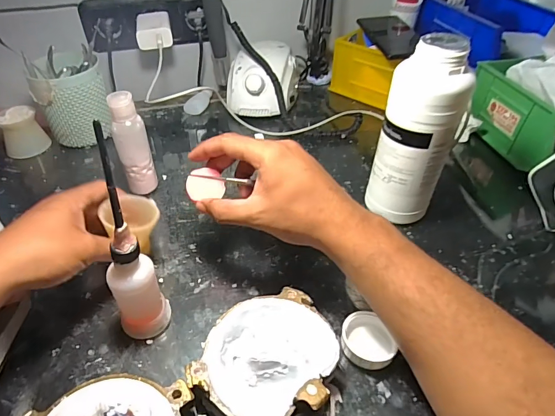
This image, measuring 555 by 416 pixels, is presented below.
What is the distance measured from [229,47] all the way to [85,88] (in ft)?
0.896

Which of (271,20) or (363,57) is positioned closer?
(363,57)

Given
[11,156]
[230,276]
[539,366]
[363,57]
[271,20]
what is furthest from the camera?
[271,20]

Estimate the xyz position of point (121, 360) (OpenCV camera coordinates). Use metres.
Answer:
(-0.132, 0.129, 0.316)

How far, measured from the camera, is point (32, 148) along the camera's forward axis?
546mm

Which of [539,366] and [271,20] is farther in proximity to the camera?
[271,20]

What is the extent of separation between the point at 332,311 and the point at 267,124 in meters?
0.351

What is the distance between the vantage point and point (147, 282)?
0.980ft

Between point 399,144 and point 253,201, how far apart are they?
0.535 feet

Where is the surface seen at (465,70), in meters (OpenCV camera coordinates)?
(0.158, -0.116, 0.343)

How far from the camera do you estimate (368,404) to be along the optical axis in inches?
11.87

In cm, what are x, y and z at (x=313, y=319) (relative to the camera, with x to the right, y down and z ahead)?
(2.9, 9.2, 32.1)

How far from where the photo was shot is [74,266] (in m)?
0.295

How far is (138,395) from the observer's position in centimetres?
26.2

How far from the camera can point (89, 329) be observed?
335 millimetres

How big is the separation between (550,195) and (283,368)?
327 mm

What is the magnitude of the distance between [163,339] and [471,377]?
234 mm

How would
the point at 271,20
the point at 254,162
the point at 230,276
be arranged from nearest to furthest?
the point at 254,162
the point at 230,276
the point at 271,20

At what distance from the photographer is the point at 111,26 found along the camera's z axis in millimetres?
600

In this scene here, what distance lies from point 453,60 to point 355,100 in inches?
13.54

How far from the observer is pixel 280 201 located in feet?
0.997

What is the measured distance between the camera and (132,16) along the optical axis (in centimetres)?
60.7

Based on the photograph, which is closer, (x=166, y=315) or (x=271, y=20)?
(x=166, y=315)
